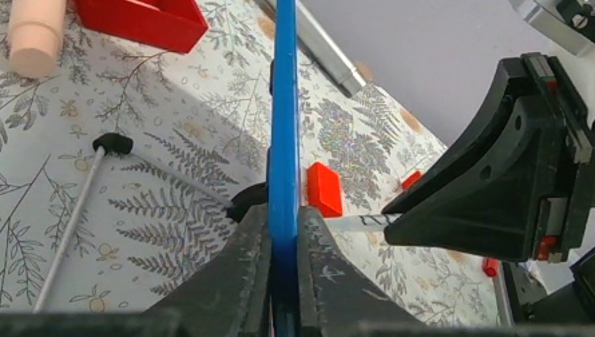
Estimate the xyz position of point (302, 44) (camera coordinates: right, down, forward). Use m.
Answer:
(0.006, -0.144, 0.666)

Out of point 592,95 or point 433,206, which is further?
point 433,206

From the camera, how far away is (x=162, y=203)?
35.5cm

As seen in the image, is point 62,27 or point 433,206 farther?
point 62,27

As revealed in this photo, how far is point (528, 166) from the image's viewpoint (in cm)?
28.6

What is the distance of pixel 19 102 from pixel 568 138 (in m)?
0.29

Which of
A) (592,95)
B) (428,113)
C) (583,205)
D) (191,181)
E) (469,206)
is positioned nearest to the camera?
(592,95)

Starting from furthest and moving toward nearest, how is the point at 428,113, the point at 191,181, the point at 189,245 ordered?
the point at 428,113
the point at 191,181
the point at 189,245

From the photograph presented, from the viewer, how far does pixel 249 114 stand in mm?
494

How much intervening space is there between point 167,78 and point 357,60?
40.2 centimetres

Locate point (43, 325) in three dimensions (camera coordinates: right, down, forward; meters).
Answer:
(-0.015, 0.009, 0.034)

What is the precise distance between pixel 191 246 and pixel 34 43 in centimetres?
15.0

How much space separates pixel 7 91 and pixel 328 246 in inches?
10.96

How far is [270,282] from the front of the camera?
4.17 inches

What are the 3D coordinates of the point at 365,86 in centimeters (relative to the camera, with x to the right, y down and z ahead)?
(8.7, -10.5, 73.4)

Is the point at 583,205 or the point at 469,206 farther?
the point at 469,206

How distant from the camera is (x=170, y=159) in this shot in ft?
1.27

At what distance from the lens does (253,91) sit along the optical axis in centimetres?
52.5

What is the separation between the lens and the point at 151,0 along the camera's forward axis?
48.8cm

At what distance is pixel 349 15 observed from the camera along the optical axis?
760 mm

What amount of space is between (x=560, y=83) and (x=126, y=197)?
245mm

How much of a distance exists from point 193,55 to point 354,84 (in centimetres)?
23.8

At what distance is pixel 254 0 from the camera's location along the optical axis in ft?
2.17
